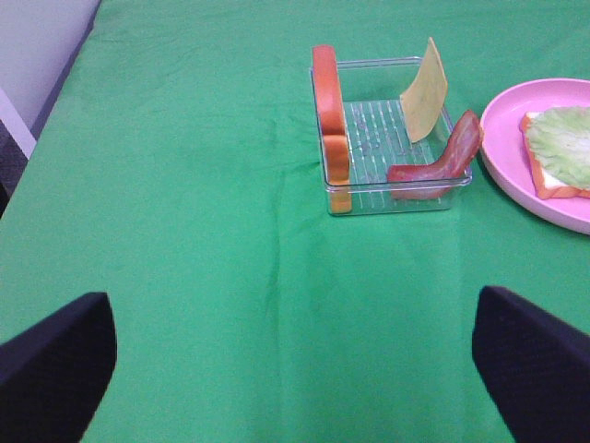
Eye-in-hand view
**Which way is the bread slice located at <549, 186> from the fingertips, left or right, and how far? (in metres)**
0.246 right

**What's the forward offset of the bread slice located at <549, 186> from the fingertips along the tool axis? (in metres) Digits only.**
0.303

